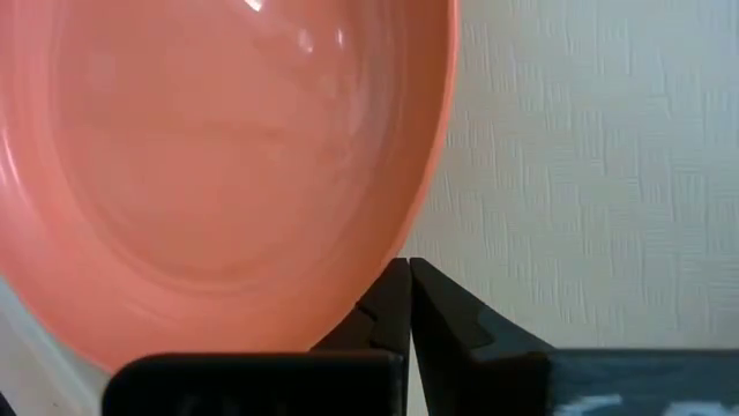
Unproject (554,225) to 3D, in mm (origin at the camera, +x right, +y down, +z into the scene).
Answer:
(60, 6, 125)

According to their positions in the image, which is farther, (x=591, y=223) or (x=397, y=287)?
(x=591, y=223)

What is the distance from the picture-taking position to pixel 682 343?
0.115 metres

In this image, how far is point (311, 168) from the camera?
146 millimetres

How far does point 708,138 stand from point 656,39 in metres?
0.033

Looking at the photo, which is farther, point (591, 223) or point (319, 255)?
point (319, 255)

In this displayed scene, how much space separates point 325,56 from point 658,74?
0.109m

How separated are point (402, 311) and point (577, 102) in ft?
0.309

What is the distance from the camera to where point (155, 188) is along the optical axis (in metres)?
0.163

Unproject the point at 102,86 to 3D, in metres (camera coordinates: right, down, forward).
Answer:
(-0.120, -0.054, 0.162)

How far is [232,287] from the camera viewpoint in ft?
0.523

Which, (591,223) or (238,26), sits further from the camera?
(238,26)

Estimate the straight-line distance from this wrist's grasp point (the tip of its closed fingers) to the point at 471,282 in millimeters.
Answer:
37

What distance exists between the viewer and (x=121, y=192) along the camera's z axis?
0.547ft

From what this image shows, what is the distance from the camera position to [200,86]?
15.1 centimetres

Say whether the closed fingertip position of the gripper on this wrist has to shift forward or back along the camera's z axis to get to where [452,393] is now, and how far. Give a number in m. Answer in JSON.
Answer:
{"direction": "back", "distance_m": 0.042}

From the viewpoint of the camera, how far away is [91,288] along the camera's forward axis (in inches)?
6.58

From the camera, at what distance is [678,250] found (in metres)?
0.113

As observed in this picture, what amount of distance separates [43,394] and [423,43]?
1.024 feet

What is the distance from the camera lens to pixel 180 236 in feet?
0.534

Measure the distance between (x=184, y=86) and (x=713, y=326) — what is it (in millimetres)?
205

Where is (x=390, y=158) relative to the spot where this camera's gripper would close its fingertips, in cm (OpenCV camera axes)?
(-0.5, -3.6, 2.7)

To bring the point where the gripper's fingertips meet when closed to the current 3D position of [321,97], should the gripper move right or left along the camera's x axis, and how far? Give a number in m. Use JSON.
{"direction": "left", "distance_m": 0.031}

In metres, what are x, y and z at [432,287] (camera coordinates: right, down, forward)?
(0.013, 0.018, 0.084)

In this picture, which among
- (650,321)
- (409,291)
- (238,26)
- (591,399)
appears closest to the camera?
(591,399)

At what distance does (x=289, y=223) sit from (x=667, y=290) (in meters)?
0.132

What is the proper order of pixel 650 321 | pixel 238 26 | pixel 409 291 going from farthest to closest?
1. pixel 238 26
2. pixel 650 321
3. pixel 409 291
